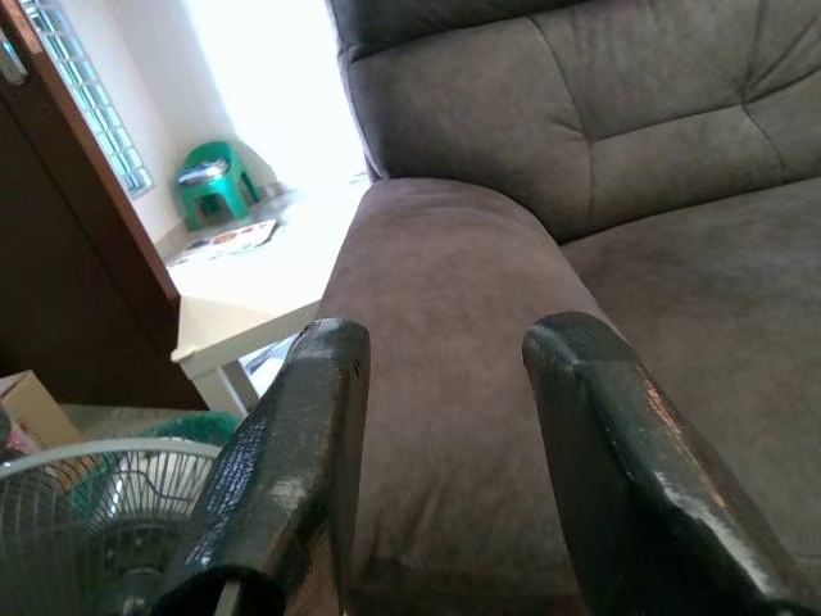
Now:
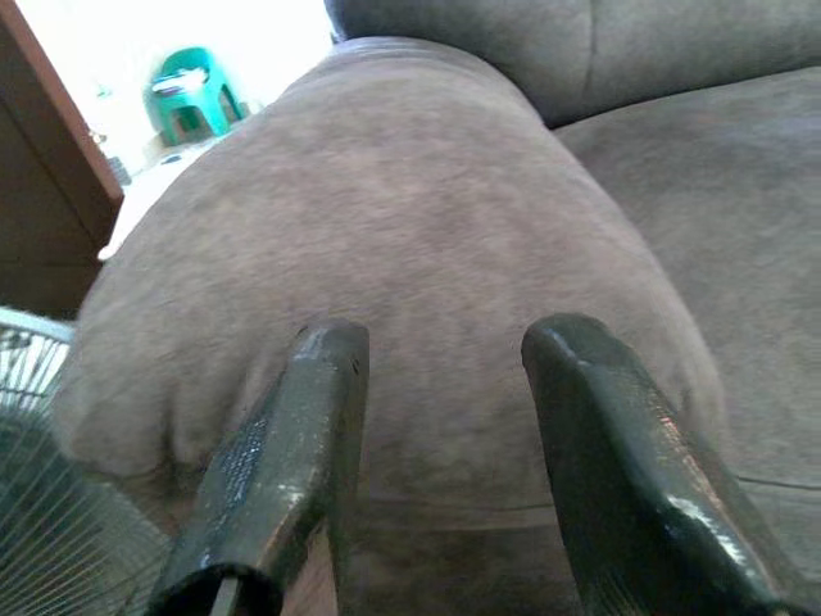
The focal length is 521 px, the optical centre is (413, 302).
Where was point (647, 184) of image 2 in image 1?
[648, 307]
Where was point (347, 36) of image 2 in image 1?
[389, 176]
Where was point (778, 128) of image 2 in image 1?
[744, 259]
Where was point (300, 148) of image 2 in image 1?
[422, 335]
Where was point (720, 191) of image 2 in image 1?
[704, 317]
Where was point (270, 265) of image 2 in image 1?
[433, 433]
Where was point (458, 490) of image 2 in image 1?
[556, 568]
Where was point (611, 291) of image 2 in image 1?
hidden
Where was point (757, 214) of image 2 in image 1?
[733, 339]
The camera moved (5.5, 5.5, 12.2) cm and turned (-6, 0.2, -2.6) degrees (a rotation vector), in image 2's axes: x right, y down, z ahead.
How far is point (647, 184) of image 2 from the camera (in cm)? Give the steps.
In image 1: (648, 307)
Lens distortion: small
Corrected for the turn = (648, 307) rotated by (6, -0.2, 2.6) degrees = (647, 263)
Shift in y = 263 - 184 = 79 px
Pixels from centre = 263 - 302 = -39 px
Depth = (focal length × move down - pixels from centre × move ahead) / shift = (521 × 5.5 - (-39) × 12.2) / 79 = (2865.5 - (-475.8)) / 79 = 3341.3 / 79 = 42.3 cm
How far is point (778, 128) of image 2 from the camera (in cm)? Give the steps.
In image 1: (744, 259)
Lens distortion: small
Corrected for the turn = (744, 259) rotated by (6, -0.2, 2.6) degrees = (749, 219)
Shift in y = 219 - 128 = 91 px
Pixels from centre = 219 - 302 = -83 px
Depth = (focal length × move down - pixels from centre × move ahead) / shift = (521 × 5.5 - (-83) × 12.2) / 91 = (2865.5 - (-1012.6)) / 91 = 3878.1 / 91 = 42.6 cm
